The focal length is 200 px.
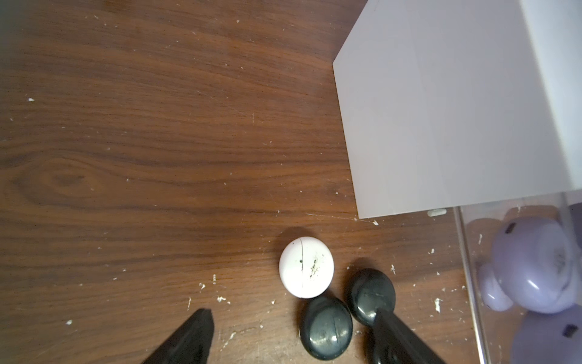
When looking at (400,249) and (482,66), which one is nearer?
(482,66)

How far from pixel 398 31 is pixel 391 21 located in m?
0.012

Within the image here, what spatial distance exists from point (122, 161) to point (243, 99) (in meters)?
0.115

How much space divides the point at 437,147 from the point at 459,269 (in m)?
0.198

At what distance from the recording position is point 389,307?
18.7 centimetres

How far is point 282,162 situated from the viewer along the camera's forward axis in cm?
20.2

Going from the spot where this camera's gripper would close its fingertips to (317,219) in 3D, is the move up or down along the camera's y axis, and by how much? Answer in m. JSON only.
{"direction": "up", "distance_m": 0.027}

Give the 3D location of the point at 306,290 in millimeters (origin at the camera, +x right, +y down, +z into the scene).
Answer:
(13, 76, 172)

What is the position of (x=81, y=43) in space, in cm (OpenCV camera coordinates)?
(-17.4, -11.8, 17.0)

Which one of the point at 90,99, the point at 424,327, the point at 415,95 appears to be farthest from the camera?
the point at 424,327

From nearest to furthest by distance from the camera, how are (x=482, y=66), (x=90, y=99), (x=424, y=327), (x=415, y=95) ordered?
1. (x=482, y=66)
2. (x=415, y=95)
3. (x=90, y=99)
4. (x=424, y=327)

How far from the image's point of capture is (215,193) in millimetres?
182

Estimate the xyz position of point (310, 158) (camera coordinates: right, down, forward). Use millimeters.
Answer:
(20, -35, 211)

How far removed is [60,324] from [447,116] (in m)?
0.286

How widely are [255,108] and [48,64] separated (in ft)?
0.536

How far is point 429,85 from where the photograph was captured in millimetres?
126

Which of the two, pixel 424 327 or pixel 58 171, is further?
pixel 424 327

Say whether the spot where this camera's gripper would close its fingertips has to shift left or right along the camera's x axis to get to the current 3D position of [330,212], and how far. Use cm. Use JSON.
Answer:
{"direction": "right", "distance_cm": 4.0}

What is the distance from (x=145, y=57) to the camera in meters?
0.181

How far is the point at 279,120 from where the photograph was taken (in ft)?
0.679

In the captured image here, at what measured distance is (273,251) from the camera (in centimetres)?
18.9

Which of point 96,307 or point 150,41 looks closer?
point 96,307

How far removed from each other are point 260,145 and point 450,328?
28.2cm

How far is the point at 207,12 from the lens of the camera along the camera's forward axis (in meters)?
0.202

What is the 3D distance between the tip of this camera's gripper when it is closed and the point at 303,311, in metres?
0.096

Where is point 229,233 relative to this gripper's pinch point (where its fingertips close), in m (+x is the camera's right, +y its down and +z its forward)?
(-0.054, -0.018, 0.085)

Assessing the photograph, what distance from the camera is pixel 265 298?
7.13 inches
